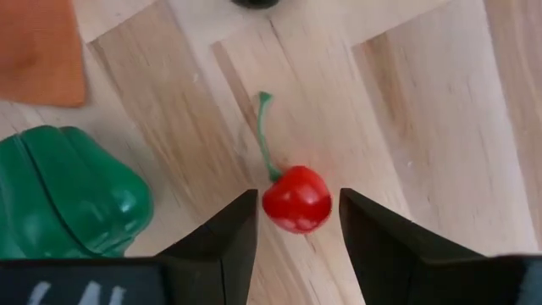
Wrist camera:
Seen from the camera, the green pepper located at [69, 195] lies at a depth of 8.7 cm.
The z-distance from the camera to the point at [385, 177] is 11.4 cm.
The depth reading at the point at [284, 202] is 10.6 cm.
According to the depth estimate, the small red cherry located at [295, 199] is 10.5 cm from the camera.
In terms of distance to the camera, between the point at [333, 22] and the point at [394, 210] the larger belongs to the point at [394, 210].
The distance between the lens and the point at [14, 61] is 10.2 cm.
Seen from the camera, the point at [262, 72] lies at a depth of 10.4 cm.
